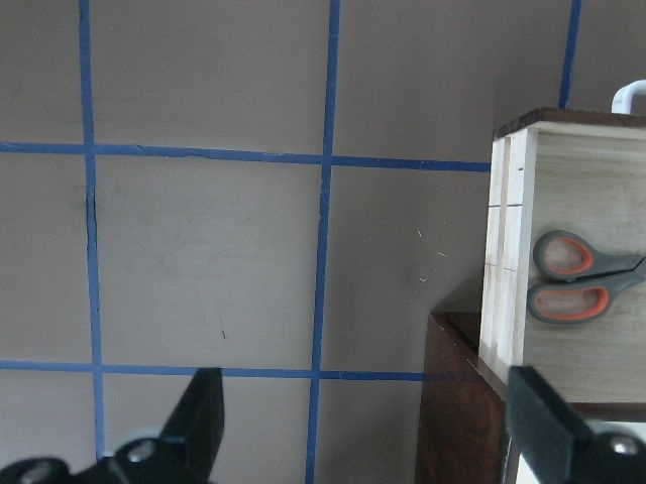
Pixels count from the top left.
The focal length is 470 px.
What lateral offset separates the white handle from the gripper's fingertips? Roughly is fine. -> 274 millimeters to the right to line up with the white handle.
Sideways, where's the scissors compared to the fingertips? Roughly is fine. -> Should be 212 millimeters to the right.
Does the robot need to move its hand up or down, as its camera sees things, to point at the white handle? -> Needs to go up.
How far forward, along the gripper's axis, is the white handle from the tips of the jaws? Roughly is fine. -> Around 306 millimeters forward.
